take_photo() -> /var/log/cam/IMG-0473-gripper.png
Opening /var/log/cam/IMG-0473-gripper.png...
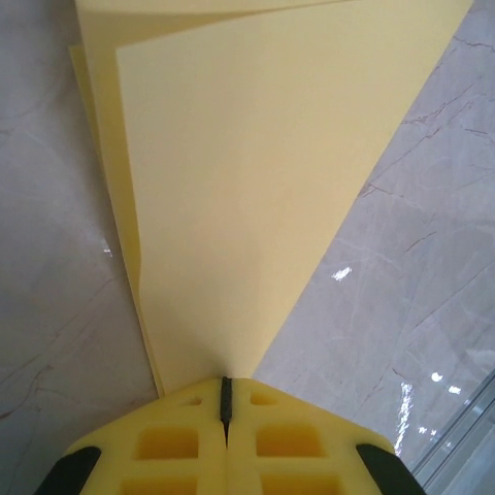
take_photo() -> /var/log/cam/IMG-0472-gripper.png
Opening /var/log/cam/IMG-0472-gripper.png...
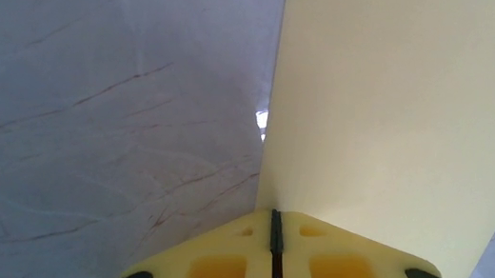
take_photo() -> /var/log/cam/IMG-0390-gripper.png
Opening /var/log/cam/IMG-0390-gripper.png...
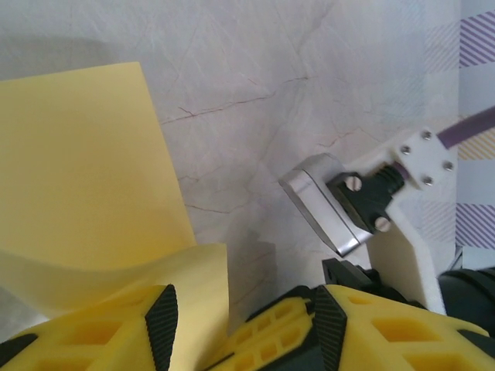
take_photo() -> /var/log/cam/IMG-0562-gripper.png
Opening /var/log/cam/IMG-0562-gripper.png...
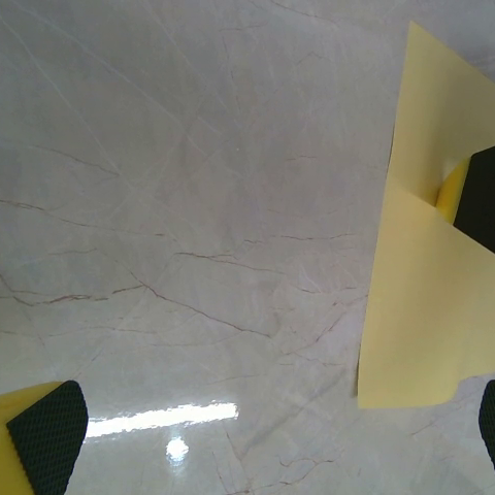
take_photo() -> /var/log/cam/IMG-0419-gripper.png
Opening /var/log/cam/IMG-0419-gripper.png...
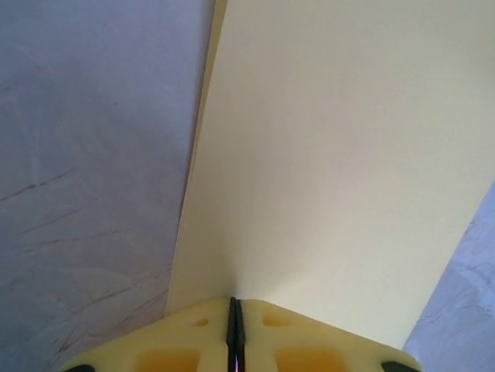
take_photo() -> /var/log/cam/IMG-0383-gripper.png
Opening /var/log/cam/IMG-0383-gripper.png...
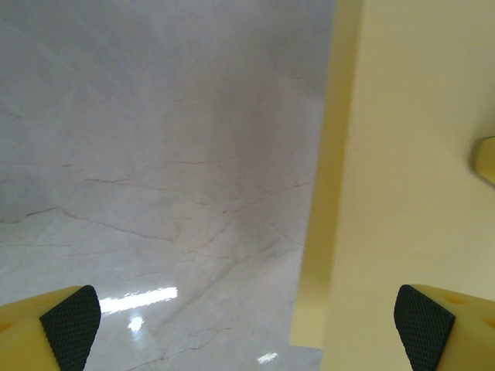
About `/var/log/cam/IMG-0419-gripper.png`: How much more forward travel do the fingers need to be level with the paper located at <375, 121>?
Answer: Looks like 22 mm.
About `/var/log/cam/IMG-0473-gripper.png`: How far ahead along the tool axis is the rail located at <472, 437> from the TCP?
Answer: Around 112 mm to go.
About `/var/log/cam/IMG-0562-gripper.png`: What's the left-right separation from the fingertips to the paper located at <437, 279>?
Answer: About 96 mm right, I think.
